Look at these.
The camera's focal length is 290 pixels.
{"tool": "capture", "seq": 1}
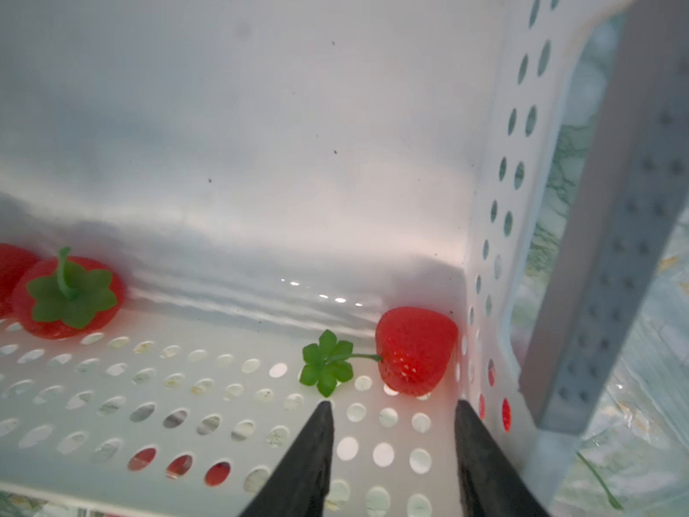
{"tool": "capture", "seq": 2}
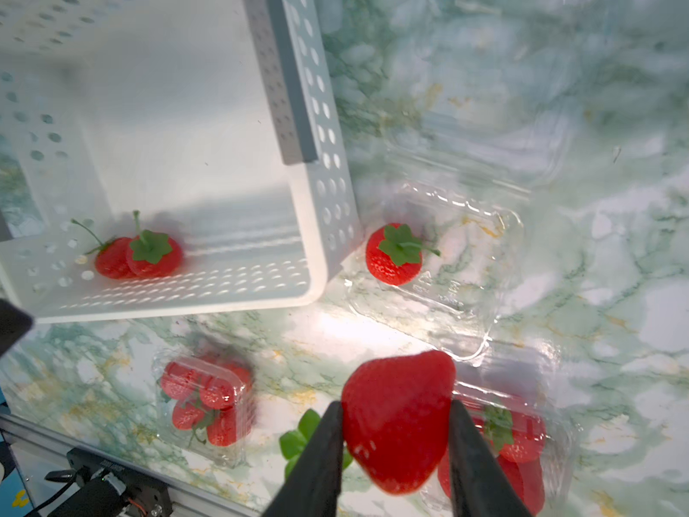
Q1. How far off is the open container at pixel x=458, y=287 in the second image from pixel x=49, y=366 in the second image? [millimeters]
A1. Approximately 546 mm.

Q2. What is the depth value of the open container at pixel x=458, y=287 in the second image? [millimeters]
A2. Close to 202 mm.

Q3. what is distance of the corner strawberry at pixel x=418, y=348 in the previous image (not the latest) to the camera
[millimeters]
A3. Somewhere near 133 mm.

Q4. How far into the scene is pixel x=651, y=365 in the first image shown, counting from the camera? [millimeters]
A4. Depth: 133 mm.

